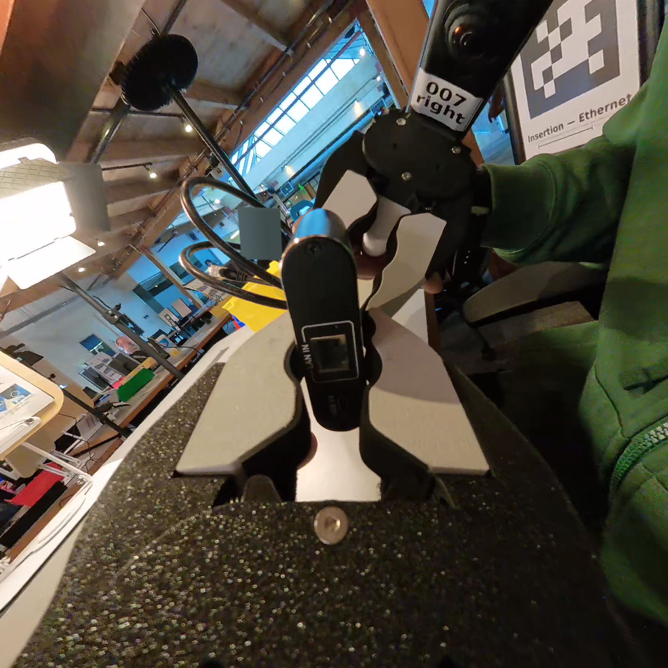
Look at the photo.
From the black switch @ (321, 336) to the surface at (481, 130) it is 566.1 centimeters.
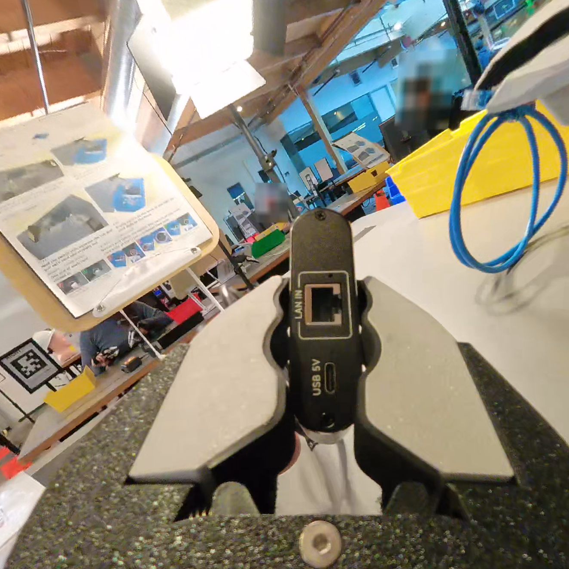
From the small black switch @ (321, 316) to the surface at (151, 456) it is 6.2 centimeters.
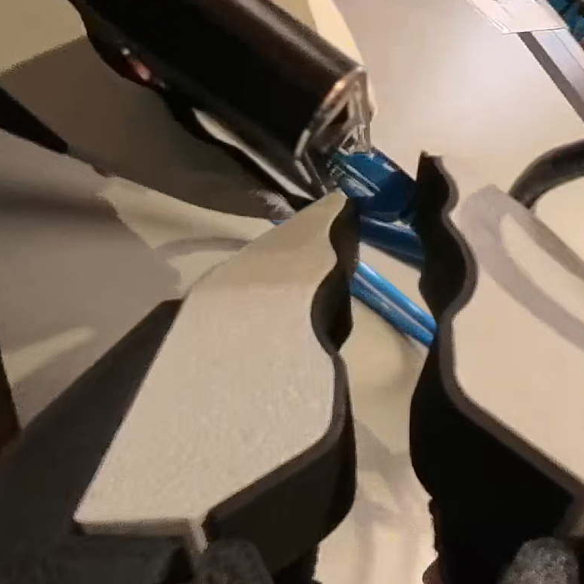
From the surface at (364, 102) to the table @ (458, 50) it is 42.7 centimeters.
